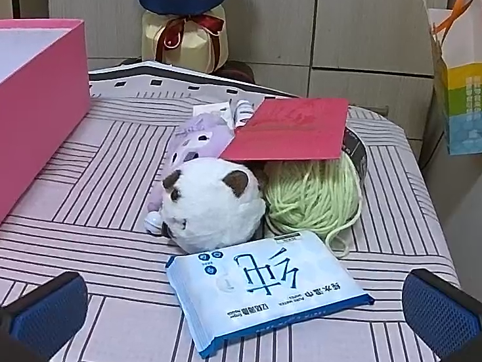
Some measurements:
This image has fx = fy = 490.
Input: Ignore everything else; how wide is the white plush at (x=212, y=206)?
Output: About 7.5 cm across.
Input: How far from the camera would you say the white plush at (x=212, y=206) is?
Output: It's 33.8 cm away.
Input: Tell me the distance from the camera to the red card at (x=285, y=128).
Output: 42.0 cm, roughly.
